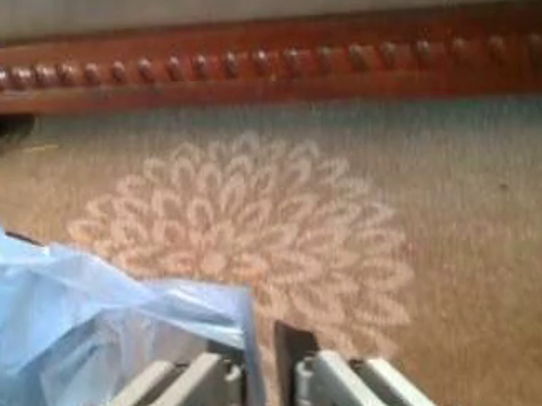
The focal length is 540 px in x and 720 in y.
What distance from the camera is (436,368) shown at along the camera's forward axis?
1.716ft

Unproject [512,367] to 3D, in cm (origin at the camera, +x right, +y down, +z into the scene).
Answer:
(21.8, 11.1, 51.6)

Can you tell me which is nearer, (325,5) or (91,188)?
(325,5)

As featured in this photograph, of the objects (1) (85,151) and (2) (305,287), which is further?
(1) (85,151)

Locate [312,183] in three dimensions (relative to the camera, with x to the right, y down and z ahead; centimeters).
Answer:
(5.3, -2.1, 72.6)

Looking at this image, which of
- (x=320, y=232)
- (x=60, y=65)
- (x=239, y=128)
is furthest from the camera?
(x=239, y=128)

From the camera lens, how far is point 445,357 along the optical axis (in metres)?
0.531

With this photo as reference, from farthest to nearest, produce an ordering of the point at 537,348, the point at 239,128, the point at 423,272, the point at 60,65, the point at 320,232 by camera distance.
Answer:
1. the point at 239,128
2. the point at 60,65
3. the point at 320,232
4. the point at 423,272
5. the point at 537,348

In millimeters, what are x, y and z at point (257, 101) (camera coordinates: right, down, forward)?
(-19, -101, 709)

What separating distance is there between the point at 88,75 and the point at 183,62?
0.140m

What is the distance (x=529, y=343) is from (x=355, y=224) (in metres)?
0.209

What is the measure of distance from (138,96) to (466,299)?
450 millimetres

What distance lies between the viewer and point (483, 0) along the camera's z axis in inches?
24.78

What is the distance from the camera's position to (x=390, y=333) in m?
0.555

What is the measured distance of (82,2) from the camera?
2.266 feet

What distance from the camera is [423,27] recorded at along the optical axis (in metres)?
0.642

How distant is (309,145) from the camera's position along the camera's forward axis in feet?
2.564

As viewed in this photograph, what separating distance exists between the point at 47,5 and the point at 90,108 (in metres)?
0.120

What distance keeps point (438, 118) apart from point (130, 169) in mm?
450

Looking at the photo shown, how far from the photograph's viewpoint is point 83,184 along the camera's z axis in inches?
30.78

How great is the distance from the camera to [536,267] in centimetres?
58.8

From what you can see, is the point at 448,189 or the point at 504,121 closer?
the point at 448,189

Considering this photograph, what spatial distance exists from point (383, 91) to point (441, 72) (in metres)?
0.068
